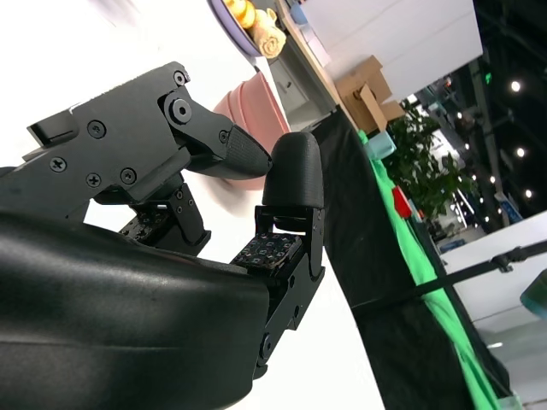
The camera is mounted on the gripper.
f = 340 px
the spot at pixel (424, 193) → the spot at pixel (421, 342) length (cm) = 283
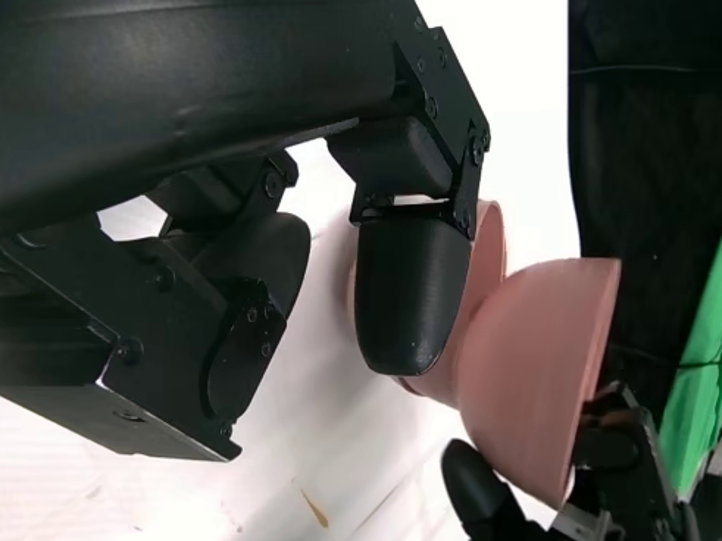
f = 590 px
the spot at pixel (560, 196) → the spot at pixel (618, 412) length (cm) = 37
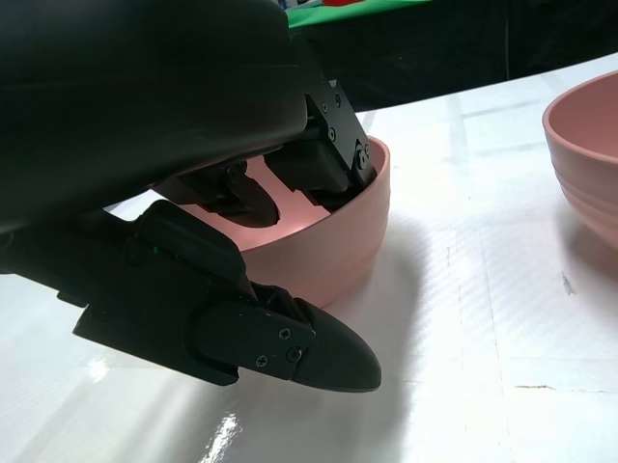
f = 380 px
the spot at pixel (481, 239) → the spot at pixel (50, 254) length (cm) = 18
